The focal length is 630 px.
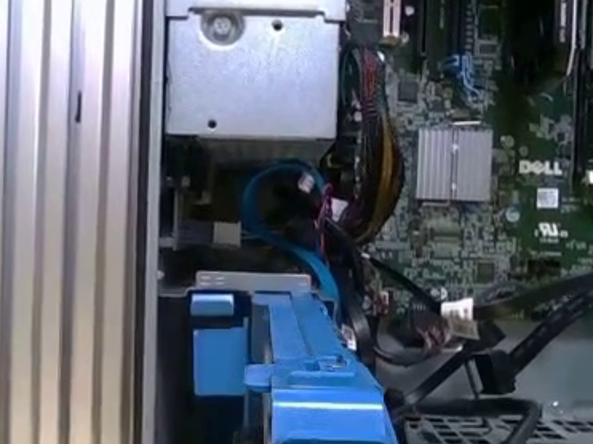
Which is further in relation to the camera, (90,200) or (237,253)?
(90,200)

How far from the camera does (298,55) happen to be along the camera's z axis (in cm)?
23.4

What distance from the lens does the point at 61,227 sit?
39.0 cm

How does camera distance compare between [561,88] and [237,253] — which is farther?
[561,88]

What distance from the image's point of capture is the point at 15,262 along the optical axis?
38.6 centimetres

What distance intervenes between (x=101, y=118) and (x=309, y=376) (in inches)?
12.24

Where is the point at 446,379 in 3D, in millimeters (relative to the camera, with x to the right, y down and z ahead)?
(93, 98, 393)

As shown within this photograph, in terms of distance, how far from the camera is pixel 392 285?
38.0 centimetres

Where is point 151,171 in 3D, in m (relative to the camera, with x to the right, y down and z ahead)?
(-0.052, -0.018, 0.225)

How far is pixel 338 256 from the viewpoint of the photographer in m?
0.31

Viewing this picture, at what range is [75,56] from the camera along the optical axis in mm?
394

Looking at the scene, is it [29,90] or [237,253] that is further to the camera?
[29,90]

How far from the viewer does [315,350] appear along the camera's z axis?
6.03 inches

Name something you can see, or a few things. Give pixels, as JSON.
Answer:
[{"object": "loose wires", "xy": [400, 334]}]

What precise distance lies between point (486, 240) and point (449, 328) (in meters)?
0.06

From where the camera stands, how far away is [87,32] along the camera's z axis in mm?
395

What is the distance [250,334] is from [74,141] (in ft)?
0.71

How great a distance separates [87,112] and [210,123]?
193 millimetres
